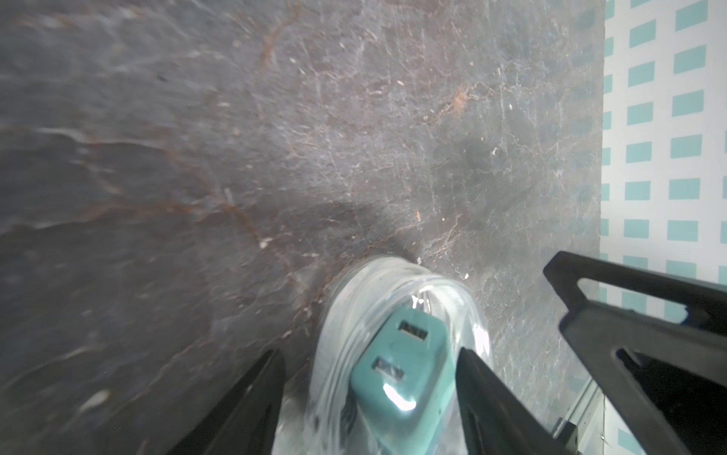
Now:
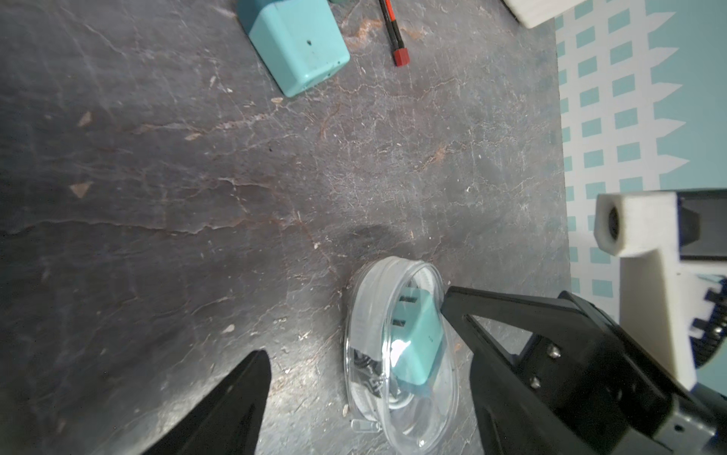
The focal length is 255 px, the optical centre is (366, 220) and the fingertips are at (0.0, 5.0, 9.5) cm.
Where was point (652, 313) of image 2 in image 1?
out of view
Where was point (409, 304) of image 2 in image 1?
[414, 340]
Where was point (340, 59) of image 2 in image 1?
out of view
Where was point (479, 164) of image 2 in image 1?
[510, 117]
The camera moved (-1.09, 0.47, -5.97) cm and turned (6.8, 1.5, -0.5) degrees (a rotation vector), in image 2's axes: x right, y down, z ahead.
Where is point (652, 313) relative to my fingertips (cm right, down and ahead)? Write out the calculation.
Match in image 1: out of view, so can't triangulate
Estimated depth ≈ 13.0 cm
Right of the camera ≈ 14.6 cm
Down from the camera ≈ 4.5 cm
Offset = (right, down, depth) - fingertips = (14.6, 4.5, 13.0) - (0.0, 5.0, 9.5) = (14.6, -0.5, 3.5) cm
Would the fingertips close on that exact spot? no
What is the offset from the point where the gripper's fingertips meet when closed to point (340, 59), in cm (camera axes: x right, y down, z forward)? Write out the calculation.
Match in image 1: out of view, so can't triangulate
Estimated depth ≈ 14.1 cm
Right of the camera ≈ -1.4 cm
Down from the camera ≈ -8.4 cm
Offset = (right, down, depth) - fingertips = (-1.4, -8.4, 14.1) - (0.0, 5.0, 9.5) = (-1.4, -13.4, 4.6) cm
Would the fingertips close on that exact spot? no
